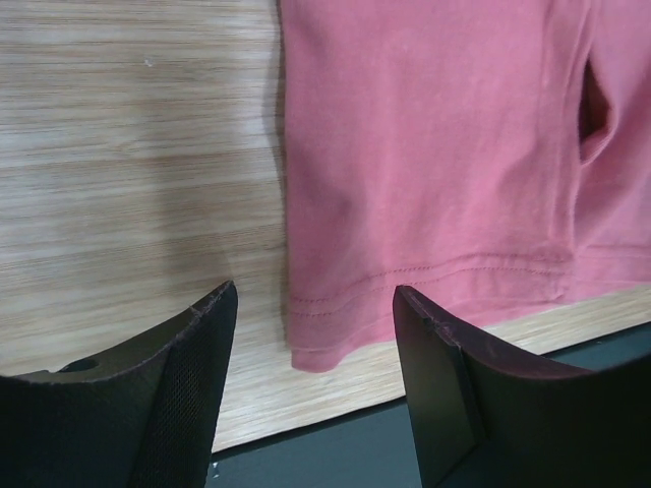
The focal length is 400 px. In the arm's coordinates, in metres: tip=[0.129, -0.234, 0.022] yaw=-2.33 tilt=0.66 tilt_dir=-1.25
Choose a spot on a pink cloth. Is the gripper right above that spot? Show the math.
Pink cloth: pixel (446, 177)
Going straight down, the gripper lands at: (312, 289)
Error right in the image ≈ 0.060 m
Error up in the image ≈ 0.040 m
Image right, in the arm's axes = (cos(yaw), sin(yaw)) = (cos(-2.33), sin(-2.33)) = (-0.688, -0.725)
Image up, in the arm's axes = (-sin(yaw), cos(yaw)) = (0.725, -0.688)
Move = error right · image right + error up · image up = 0.060 · (-0.688, -0.725) + 0.040 · (0.725, -0.688) = (-0.012, -0.071) m
New position = tip + move = (0.129, -0.234) + (-0.012, -0.071) = (0.117, -0.305) m
Length of the move = √((-0.012)² + (-0.071)²) = 0.072 m
Lined up (within 0.02 m)? 0.072 ≥ 0.02, so no
